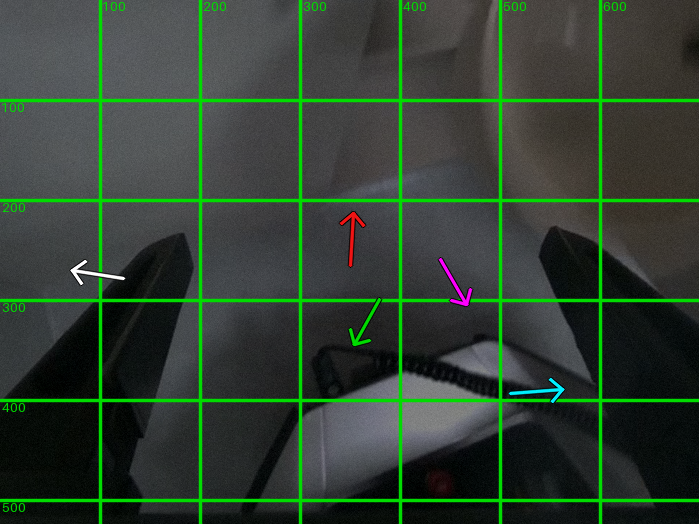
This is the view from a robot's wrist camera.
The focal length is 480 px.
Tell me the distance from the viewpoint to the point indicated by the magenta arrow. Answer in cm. 79.2
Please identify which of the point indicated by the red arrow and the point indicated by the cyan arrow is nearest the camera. point indicated by the cyan arrow
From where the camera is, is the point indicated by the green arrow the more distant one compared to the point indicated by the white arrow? yes
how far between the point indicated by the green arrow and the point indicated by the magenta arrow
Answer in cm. 19.9
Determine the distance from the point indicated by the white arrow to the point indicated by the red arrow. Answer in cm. 42.4
